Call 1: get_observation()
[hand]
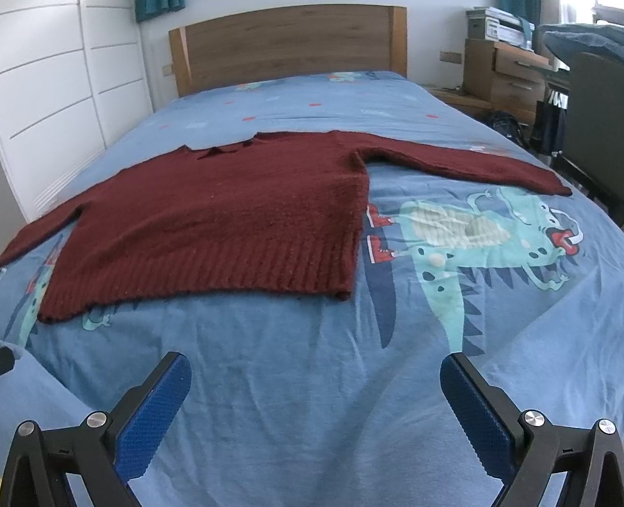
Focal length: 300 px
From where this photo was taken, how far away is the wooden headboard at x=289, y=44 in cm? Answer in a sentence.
Its depth is about 150.1 cm.
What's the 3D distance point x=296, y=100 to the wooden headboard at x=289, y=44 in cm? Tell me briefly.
Roughly 91.8 cm.
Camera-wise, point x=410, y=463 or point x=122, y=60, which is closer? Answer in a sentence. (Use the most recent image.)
Point x=410, y=463 is closest.
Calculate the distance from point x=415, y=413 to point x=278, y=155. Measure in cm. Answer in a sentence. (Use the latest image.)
They're about 42.1 cm apart.
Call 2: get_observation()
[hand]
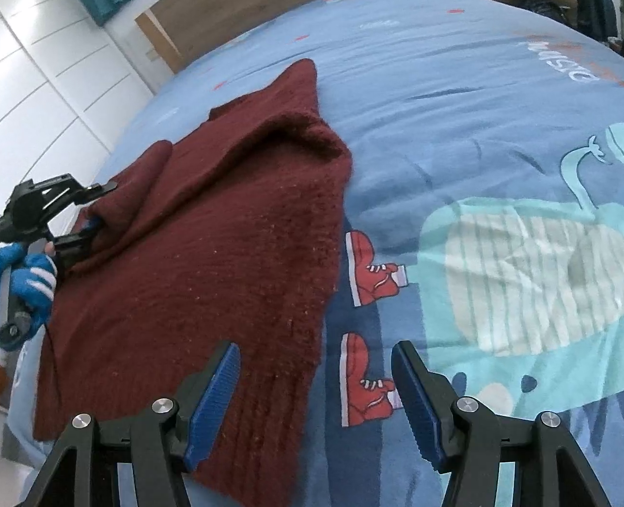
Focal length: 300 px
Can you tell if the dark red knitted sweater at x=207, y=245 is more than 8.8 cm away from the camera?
Yes.
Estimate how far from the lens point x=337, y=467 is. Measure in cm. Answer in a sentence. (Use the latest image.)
The camera is 11.0 cm from point x=337, y=467.
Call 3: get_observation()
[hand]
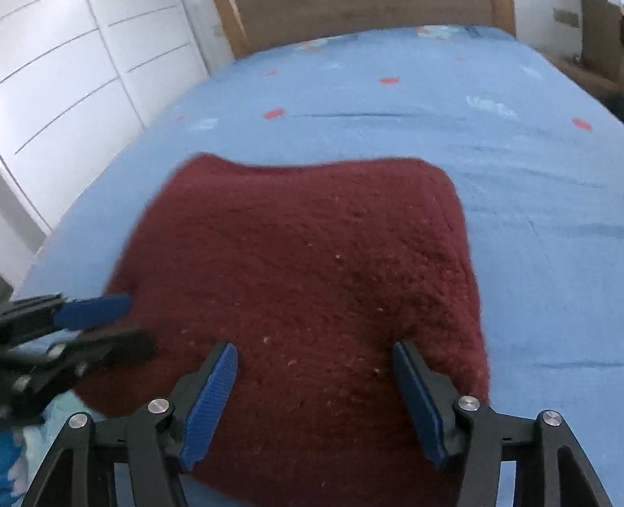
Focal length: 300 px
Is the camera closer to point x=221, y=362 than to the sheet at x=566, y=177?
Yes.
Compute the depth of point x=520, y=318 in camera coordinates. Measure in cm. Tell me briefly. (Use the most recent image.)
15.2 cm from the camera.
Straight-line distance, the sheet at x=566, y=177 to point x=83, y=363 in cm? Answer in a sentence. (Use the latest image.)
They're about 42.4 cm apart.
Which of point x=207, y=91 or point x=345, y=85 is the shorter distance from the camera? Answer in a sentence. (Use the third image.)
Point x=345, y=85 is nearer the lens.
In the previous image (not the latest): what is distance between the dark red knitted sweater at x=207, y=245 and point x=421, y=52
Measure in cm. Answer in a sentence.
I get 33.9 cm.
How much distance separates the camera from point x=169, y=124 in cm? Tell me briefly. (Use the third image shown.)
Close to 66.8 cm.
